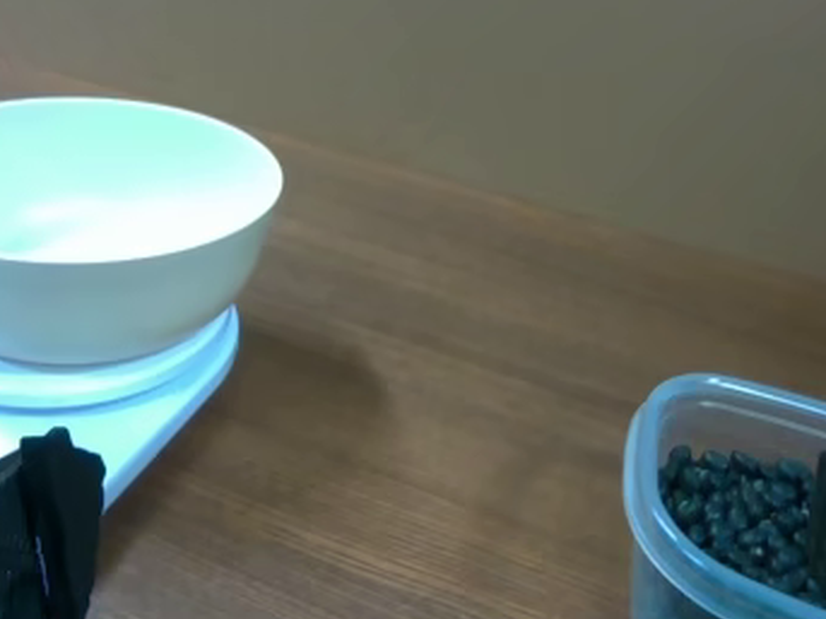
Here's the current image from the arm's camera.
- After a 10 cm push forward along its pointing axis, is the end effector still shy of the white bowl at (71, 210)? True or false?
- True
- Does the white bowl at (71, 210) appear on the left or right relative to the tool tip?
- Left, judging by the image.
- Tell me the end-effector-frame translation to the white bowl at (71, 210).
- The gripper should go 20.2 cm to the left, 10.3 cm down and 29.1 cm forward.
